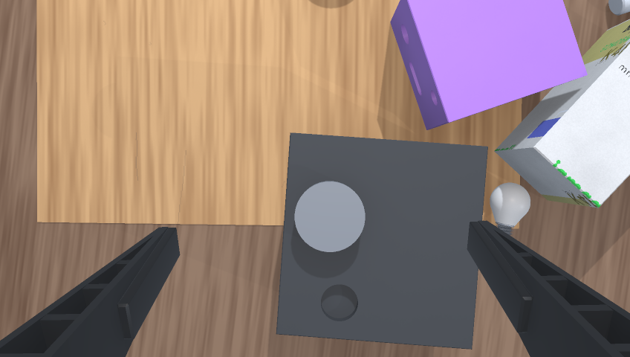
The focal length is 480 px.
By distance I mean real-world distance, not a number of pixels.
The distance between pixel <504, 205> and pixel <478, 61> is 9.3 centimeters.
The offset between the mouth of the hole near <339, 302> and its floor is 0.5 centimeters.
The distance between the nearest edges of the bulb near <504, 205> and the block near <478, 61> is 4.8 centimeters.
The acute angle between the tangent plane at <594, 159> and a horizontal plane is 0°.
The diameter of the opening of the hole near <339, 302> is 1.9 centimeters.
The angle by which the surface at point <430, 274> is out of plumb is 90°.
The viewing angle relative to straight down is 2°.
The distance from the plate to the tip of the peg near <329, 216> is 1.1 centimeters.
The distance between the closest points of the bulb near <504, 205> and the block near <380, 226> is 2.5 centimeters.
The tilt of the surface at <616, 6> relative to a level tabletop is 90°.
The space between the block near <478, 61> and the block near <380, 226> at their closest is 1.3 centimeters.
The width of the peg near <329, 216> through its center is 3.5 centimeters.
